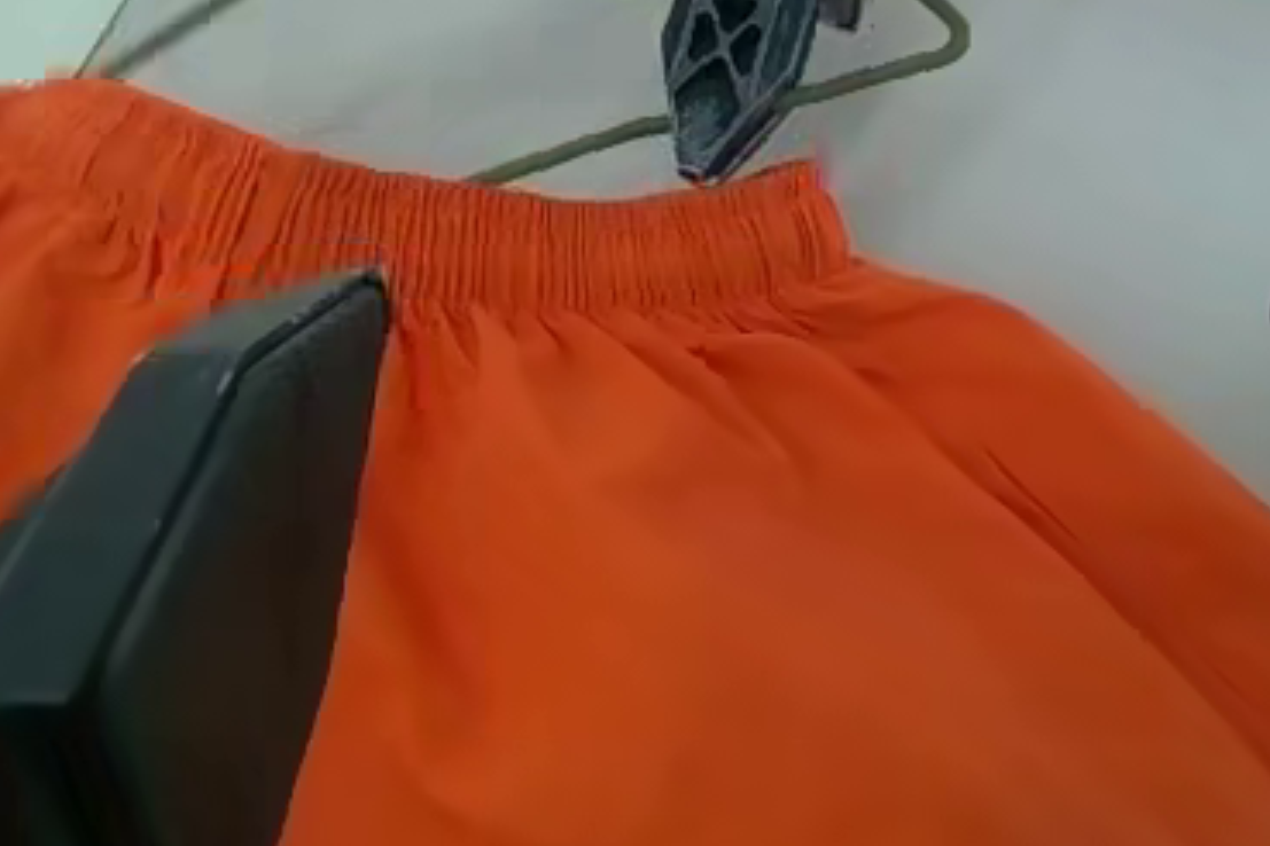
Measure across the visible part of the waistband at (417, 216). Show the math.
Real size ~ 21.3 cm
Edge pixels: (41, 172), (845, 267)
Size in the image = sqrt((845 - 41)**2 + (267 - 172)**2) = 810 px
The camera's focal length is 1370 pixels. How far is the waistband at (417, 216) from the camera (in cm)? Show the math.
Depth = focal length * real size / size in the image = 1370 * 21.3 / 810 = 36.0 cm
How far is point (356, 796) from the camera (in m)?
0.265
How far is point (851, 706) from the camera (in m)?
0.268
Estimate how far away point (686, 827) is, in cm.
25.8
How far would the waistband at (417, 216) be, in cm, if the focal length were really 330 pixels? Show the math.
Depth = focal length * real size / size in the image = 330 * 21.3 / 810 = 8.7 cm
